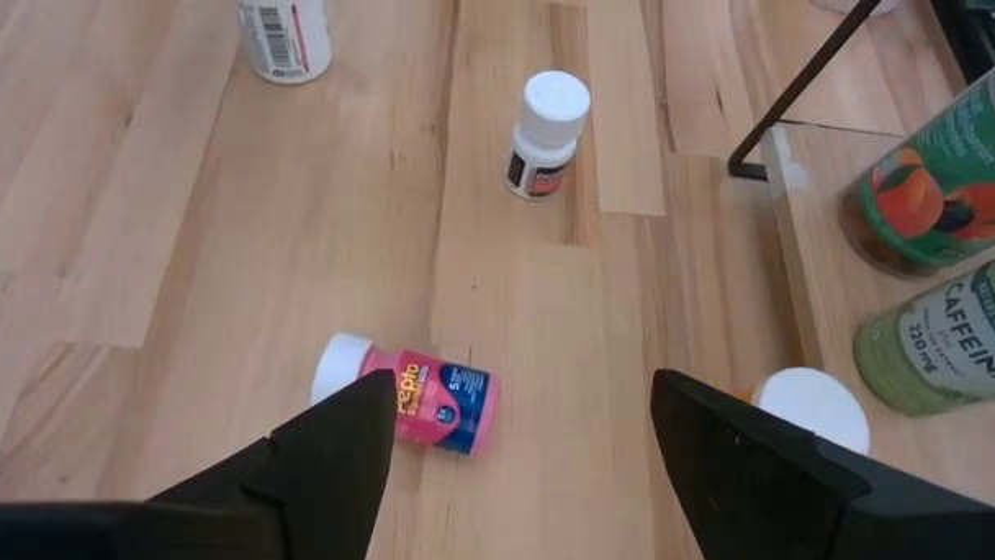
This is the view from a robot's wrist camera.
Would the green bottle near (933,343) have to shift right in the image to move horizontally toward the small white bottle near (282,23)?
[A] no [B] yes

A

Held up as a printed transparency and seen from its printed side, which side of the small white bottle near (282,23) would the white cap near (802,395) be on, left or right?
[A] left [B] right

B

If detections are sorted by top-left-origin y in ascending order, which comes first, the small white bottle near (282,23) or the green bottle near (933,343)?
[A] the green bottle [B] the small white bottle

B

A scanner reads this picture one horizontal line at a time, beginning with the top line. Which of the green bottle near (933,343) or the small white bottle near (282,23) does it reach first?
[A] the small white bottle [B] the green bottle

A

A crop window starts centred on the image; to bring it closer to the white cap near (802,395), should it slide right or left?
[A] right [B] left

A

